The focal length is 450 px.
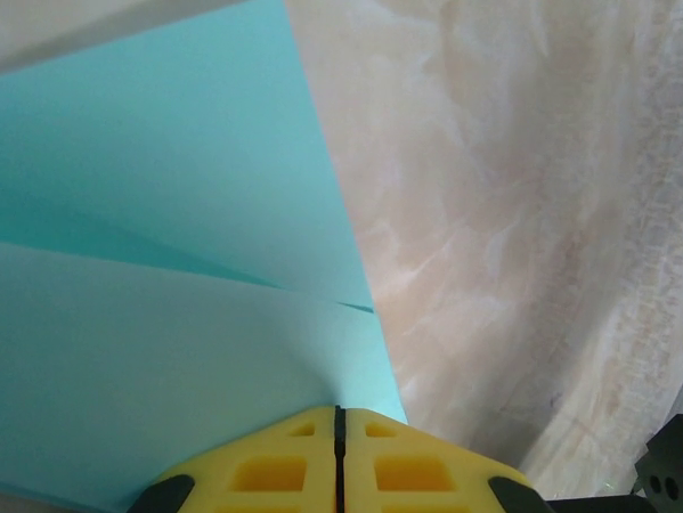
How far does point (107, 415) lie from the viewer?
0.208 ft

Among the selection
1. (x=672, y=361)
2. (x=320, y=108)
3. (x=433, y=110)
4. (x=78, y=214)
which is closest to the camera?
(x=78, y=214)

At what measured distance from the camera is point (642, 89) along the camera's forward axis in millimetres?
212

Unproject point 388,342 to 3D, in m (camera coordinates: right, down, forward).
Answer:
(0.011, 0.020, 0.105)

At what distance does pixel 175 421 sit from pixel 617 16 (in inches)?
8.10

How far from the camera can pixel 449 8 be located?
10.1 centimetres

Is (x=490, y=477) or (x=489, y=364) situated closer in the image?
(x=490, y=477)

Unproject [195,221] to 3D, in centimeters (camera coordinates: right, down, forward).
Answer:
(-2.2, -0.5, 6.9)

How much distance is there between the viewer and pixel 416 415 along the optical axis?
0.12 metres

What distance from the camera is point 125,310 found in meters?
0.07

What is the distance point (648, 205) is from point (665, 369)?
24.0cm

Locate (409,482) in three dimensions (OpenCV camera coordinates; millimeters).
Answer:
(11, 37, 72)

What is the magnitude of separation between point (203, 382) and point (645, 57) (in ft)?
0.78

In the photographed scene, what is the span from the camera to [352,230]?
9.0 centimetres

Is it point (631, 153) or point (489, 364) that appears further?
point (631, 153)

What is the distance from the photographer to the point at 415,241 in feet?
0.35

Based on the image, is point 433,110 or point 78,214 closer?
point 78,214

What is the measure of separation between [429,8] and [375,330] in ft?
0.23

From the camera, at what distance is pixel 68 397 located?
0.06m

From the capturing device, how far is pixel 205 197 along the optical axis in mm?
69

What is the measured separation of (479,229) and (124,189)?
0.311ft

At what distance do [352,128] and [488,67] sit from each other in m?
0.05

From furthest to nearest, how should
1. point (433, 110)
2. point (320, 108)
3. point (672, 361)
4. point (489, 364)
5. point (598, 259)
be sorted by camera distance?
point (672, 361)
point (598, 259)
point (489, 364)
point (433, 110)
point (320, 108)
